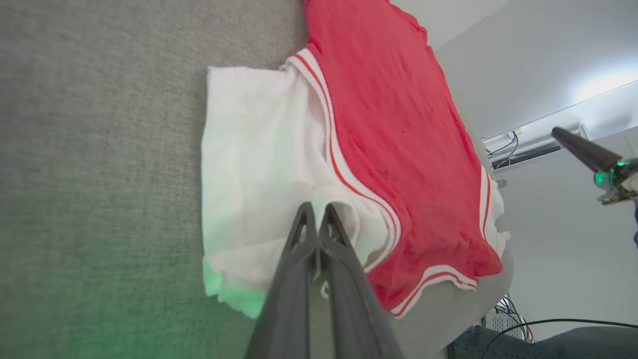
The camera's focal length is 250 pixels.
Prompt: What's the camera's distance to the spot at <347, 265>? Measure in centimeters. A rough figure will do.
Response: Roughly 7 centimeters.

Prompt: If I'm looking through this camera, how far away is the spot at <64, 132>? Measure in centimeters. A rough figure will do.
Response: Somewhere near 8 centimeters.

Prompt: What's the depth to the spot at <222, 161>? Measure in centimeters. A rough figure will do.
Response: I'd estimate 11 centimeters.

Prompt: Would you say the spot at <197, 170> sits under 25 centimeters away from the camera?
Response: yep

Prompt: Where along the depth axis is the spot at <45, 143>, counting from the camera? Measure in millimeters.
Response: Depth: 78 millimeters.

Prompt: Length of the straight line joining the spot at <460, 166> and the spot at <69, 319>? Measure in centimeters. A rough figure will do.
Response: I'd say 35 centimeters.

